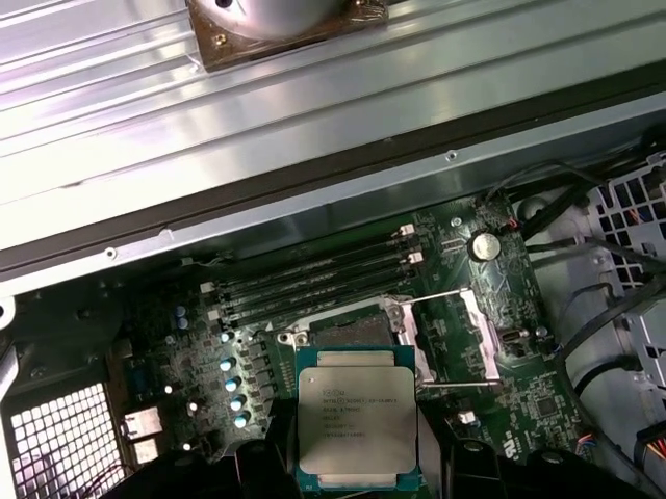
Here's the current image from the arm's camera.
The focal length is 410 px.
Q: Range to the cpu cover seen at 458,333?
A: It's 30.0 centimetres away.
Q: Estimate depth: the spot at pixel 274,121.
A: Maybe 33.8 centimetres.
Q: How far is it from the spot at pixel 230,75 over to the cpu cover seen at 458,333?
A: Around 27.7 centimetres, point to point.
Q: Figure out the depth difference between the spot at pixel 65,297 and the closer spot at pixel 312,164
A: 4.6 centimetres.
Q: I need to know: is the spot at pixel 121,246 nearer the camera than the spot at pixel 168,421 is?
A: yes
